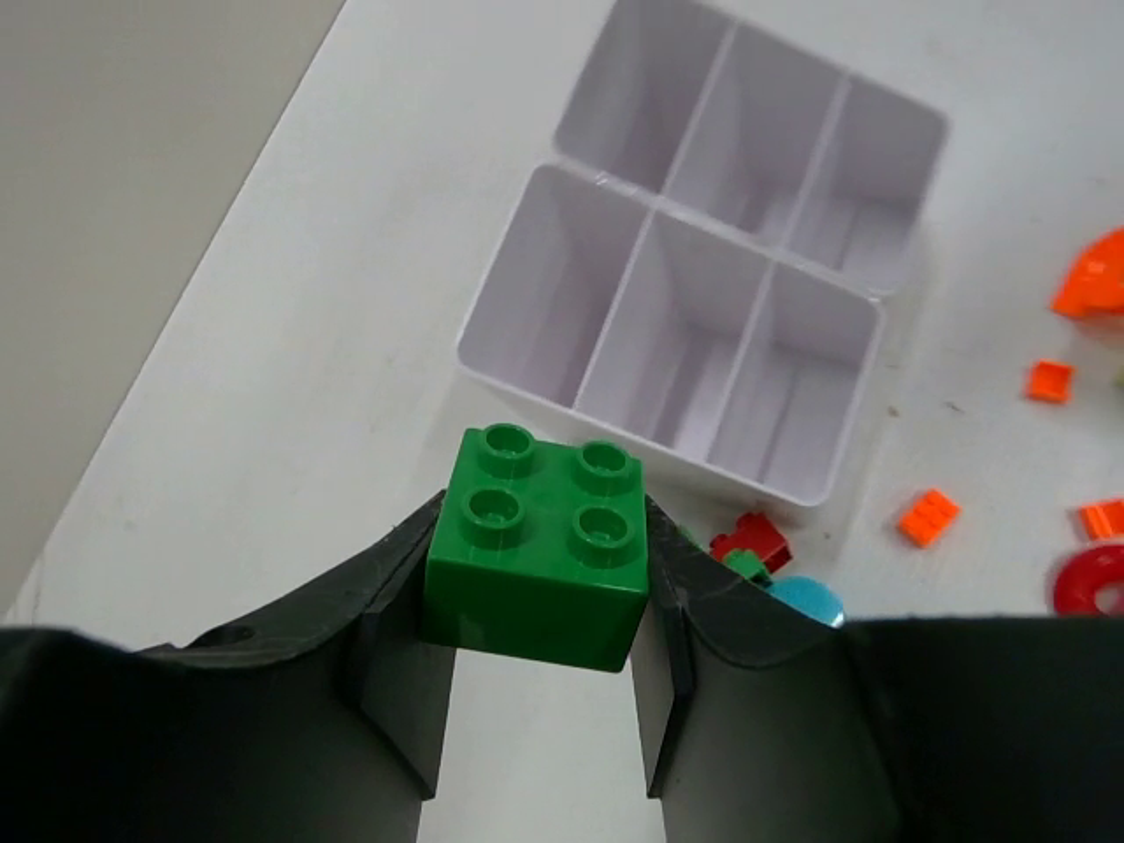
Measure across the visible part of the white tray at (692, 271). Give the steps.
Real size ≈ 16.5 cm
Edge pixels: (532, 175), (880, 330)
Apparent size = √((880 - 532)² + (330 - 175)²) = 381 px
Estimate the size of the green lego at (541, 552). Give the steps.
Real size ≈ 3.7 cm
Edge pixels: (523, 656), (560, 445)
Apparent size = √((560 - 523)² + (656 - 445)²) = 214 px
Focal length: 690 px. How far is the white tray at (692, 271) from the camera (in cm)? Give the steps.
Distance from the camera = focal length × real size / apparent size = 690 × 16.5 / 381 = 29.9 cm
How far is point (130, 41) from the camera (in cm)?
42.1
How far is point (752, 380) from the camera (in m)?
0.328
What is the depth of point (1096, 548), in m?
0.293
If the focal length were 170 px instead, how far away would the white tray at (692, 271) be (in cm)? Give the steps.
Distance from the camera = focal length × real size / apparent size = 170 × 16.5 / 381 = 7.4 cm
